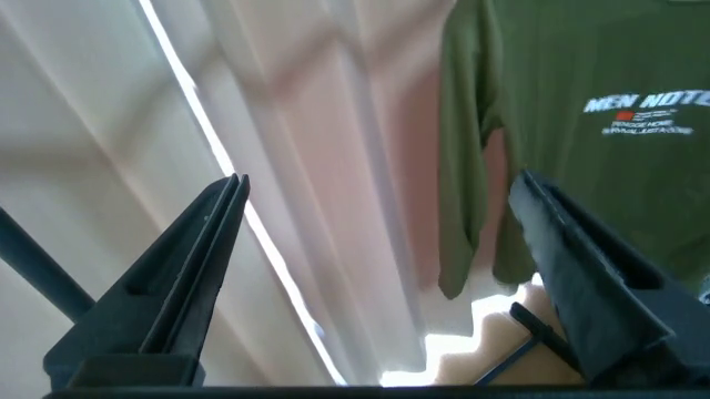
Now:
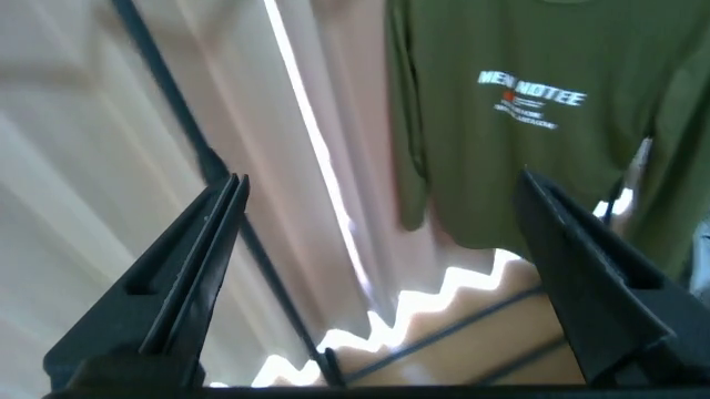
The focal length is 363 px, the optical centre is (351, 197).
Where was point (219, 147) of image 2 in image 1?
hidden
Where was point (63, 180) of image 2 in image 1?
out of view
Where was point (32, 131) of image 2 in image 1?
out of view
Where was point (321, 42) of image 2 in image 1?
[262, 140]
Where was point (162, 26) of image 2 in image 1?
[44, 138]
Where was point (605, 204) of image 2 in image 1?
hidden
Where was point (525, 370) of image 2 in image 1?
out of view
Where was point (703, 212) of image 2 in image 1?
out of view
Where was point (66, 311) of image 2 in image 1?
out of view
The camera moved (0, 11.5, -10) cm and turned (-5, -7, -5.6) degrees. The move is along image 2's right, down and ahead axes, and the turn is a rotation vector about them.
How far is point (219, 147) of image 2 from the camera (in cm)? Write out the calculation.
In image 1: hidden, so can't triangulate
Estimated depth ≈ 63.3 cm
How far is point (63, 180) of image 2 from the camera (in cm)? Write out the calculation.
In image 1: out of view, so can't triangulate
Estimated depth ≈ 52.9 cm
